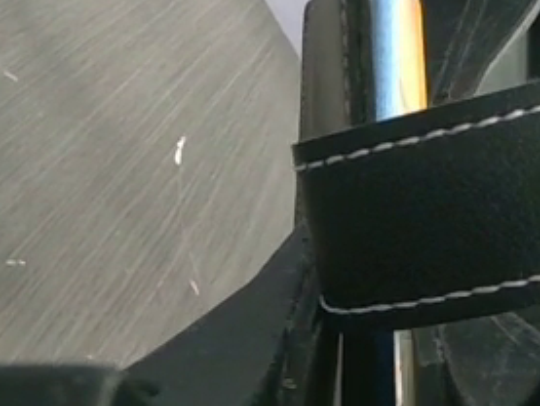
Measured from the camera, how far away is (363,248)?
0.09m

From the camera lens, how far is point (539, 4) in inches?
8.85

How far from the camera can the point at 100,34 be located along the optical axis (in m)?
0.49

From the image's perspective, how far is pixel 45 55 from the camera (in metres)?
0.43

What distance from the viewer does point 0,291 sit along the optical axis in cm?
34.8

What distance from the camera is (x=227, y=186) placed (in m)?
0.54

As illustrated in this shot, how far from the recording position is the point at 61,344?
36.3 cm

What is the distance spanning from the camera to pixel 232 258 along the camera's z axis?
1.677 ft

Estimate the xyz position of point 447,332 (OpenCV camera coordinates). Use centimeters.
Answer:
(1.9, 1.4, 9.1)

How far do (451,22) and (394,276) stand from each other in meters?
0.15

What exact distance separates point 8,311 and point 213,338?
27.3 cm

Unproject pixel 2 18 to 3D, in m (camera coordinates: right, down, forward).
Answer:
(-0.126, -0.089, 0.416)

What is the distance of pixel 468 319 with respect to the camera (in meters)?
0.09

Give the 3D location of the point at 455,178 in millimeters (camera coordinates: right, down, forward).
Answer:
(20, -3, 87)
